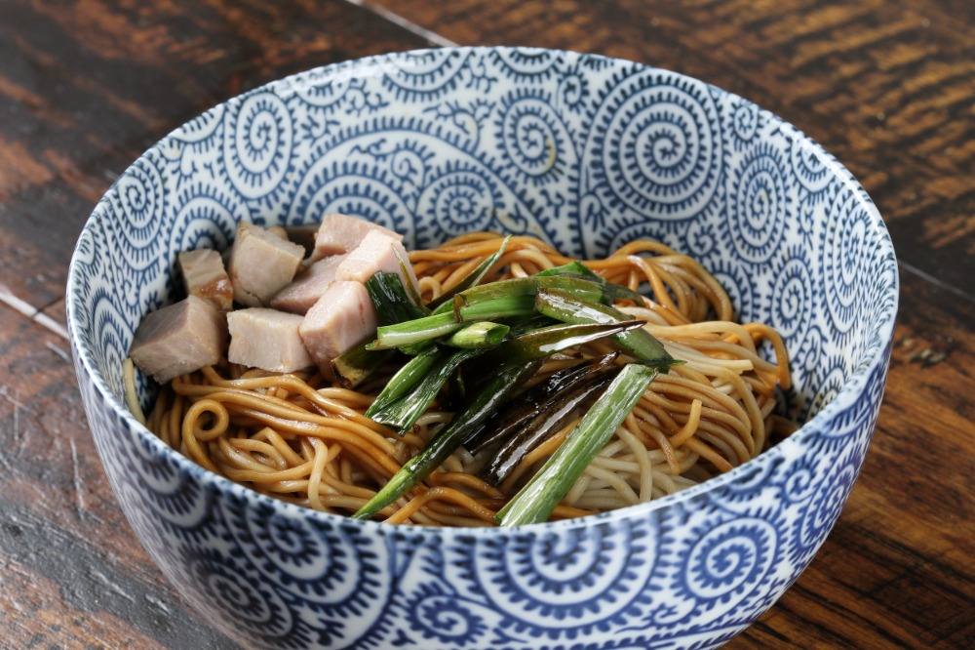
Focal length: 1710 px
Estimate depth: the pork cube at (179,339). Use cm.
approx. 36.0cm
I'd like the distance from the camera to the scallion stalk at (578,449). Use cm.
approx. 33.3cm
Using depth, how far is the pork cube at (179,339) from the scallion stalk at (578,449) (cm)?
approx. 8.9cm
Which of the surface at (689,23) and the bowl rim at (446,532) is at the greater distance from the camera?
the surface at (689,23)
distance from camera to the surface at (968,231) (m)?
approx. 0.449m
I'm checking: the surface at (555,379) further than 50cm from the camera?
no
